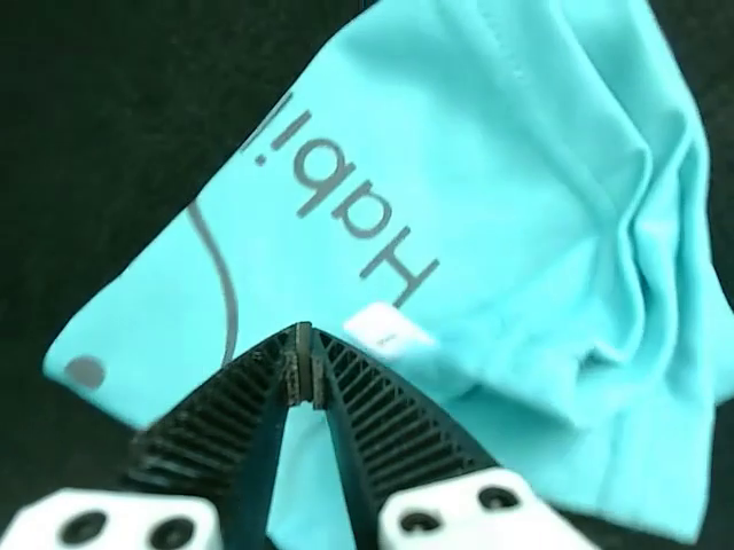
| larger camera distance the spot at pixel (622, 174) or the spot at pixel (438, 439) | spot at pixel (622, 174) |
| depth to the teal shirt at (482, 172) (millimeters) | 181 |
| the spot at pixel (702, 366) camera distance (millimeters) | 167 |
| the spot at pixel (157, 393)-the spot at pixel (669, 276) closer to camera | spot at pixel (669, 276) |
